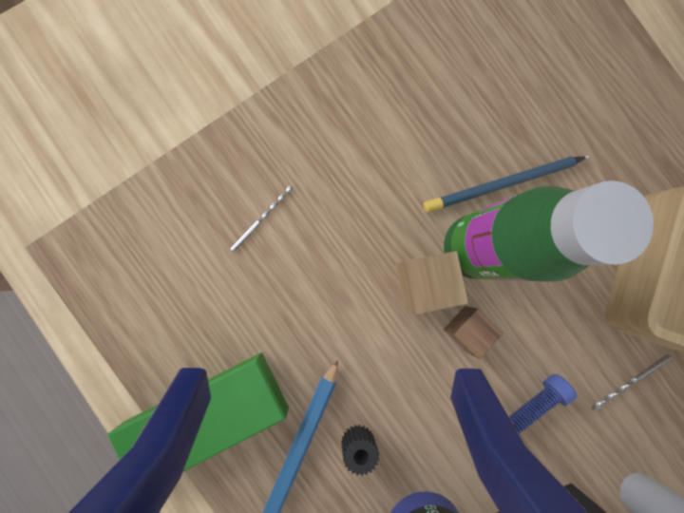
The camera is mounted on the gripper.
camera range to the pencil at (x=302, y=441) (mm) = 234
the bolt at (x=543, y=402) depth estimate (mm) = 240
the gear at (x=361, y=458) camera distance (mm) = 232
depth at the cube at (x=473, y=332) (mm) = 230
